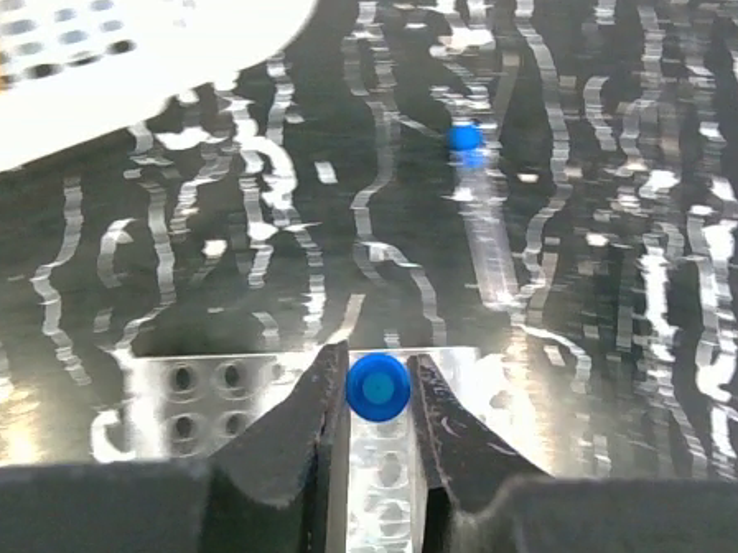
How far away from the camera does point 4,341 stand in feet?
0.806

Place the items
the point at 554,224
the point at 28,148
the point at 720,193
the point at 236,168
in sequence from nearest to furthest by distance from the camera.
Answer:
the point at 28,148 < the point at 236,168 < the point at 554,224 < the point at 720,193

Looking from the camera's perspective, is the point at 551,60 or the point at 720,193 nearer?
the point at 551,60

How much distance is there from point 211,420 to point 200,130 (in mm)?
121

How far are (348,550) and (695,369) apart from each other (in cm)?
20.4

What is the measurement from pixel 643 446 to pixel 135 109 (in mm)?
281

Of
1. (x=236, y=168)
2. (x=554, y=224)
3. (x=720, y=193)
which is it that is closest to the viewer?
(x=236, y=168)

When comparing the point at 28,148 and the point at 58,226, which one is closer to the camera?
the point at 28,148

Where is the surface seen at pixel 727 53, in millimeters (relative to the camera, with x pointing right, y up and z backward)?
(209, 130, -365)

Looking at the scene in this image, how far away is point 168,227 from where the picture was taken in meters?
0.267

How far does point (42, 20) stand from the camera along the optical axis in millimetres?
258

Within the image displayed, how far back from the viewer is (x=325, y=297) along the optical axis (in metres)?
0.282

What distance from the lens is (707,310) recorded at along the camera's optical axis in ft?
1.114

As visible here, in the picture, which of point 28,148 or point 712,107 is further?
point 712,107

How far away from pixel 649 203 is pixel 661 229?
1.5 centimetres

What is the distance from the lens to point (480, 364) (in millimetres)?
298

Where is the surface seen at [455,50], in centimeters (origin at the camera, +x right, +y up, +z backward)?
(4.3, 11.1, -31.5)

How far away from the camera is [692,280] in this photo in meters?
0.339

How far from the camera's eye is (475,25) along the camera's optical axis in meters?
0.320

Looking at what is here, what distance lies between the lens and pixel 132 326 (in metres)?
0.259

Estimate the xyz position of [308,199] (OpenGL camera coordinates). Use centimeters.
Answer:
(-2.6, 3.4, -28.5)

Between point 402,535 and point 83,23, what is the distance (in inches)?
9.92

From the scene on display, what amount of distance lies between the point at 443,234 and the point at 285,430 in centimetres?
21.6
